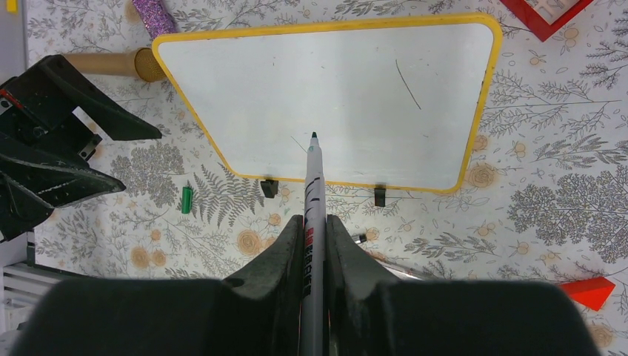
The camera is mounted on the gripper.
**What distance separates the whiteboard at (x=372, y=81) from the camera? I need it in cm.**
Around 27.3 centimeters.

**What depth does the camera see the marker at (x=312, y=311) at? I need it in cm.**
Somewhere near 10.0 centimeters.

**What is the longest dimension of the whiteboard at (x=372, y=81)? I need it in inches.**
Somewhere around 11.5 inches.

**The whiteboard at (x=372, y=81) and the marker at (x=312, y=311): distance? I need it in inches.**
They're about 8.6 inches apart.

